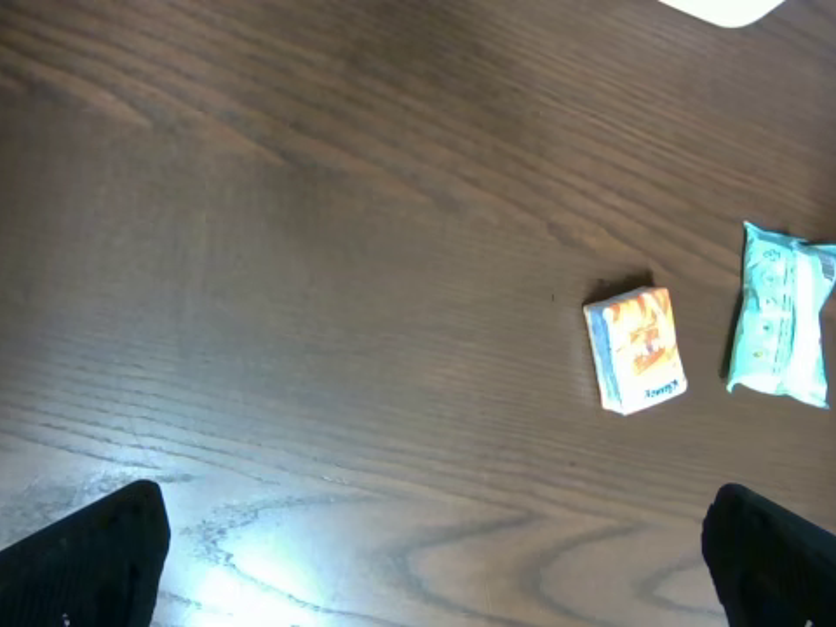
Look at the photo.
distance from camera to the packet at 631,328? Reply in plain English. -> The picture puts the packet at 631,328 at a depth of 36.3 cm.
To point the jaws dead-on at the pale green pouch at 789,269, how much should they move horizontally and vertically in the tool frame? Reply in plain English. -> To line the gripper up with the pale green pouch at 789,269 in its own frame, it should move 27.4 cm right and 8.6 cm down.
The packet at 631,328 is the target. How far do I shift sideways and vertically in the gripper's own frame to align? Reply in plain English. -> To line the gripper up with the packet at 631,328 in its own frame, it should move 12.7 cm right and 9.5 cm down.
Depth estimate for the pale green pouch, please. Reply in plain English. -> Relative to the camera, the pale green pouch sits at a depth of 43.2 cm.
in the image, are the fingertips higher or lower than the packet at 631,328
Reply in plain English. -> The fingertips are lower in the image.
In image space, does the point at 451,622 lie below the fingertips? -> Yes.
